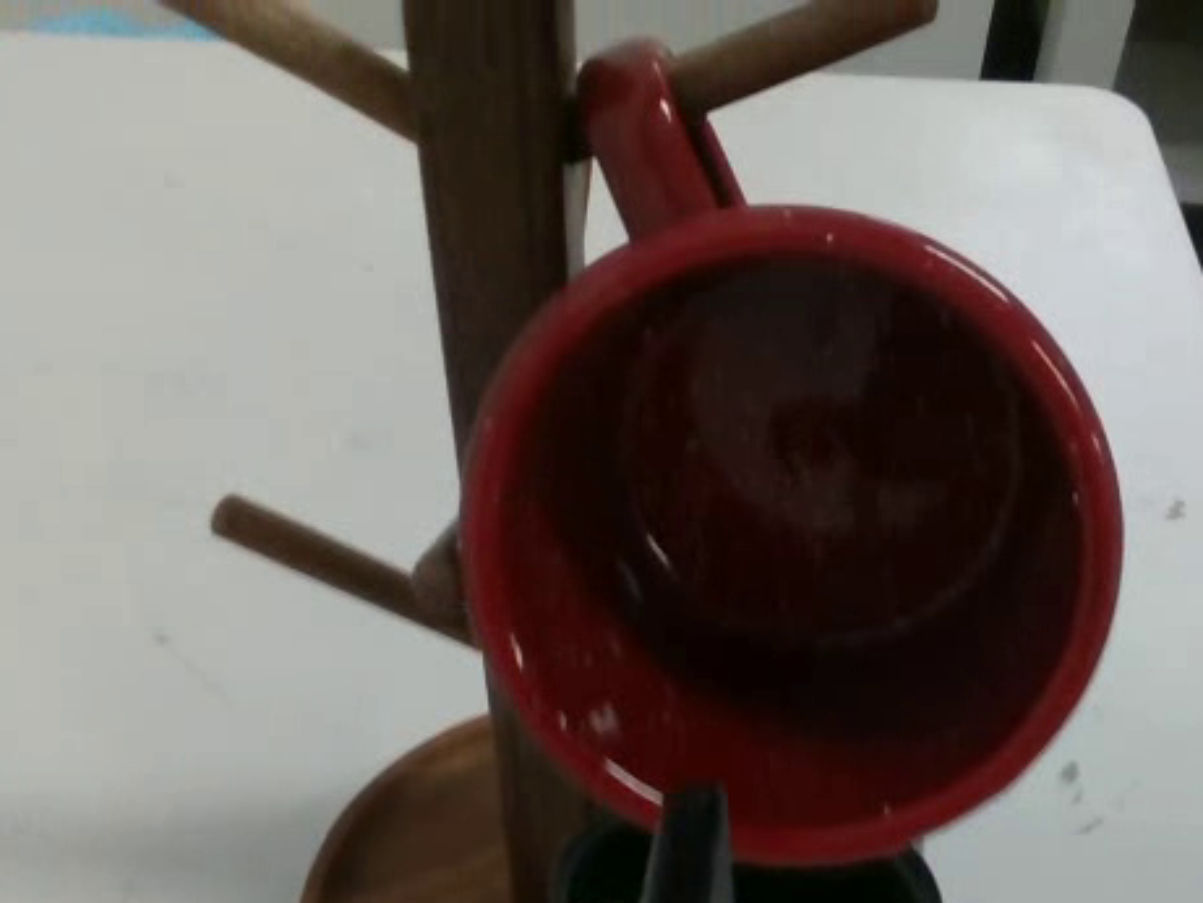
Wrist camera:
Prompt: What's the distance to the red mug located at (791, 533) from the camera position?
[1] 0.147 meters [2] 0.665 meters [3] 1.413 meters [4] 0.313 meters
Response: [4] 0.313 meters

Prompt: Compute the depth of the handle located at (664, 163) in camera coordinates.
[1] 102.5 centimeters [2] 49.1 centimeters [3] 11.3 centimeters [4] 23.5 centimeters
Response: [4] 23.5 centimeters

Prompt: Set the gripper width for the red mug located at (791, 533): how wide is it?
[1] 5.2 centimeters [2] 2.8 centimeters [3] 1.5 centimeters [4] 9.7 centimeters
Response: [4] 9.7 centimeters

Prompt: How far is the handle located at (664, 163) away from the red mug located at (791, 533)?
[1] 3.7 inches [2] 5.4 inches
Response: [1] 3.7 inches

